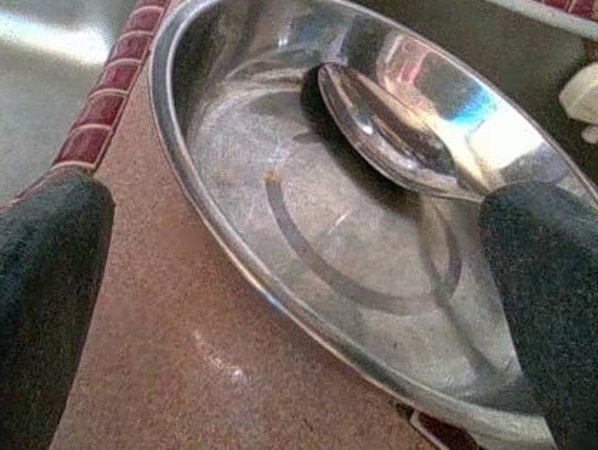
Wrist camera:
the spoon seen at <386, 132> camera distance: 21 centimeters.
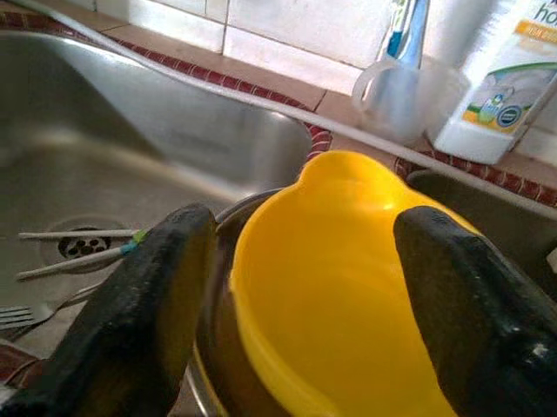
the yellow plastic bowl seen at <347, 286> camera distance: 17 centimeters.
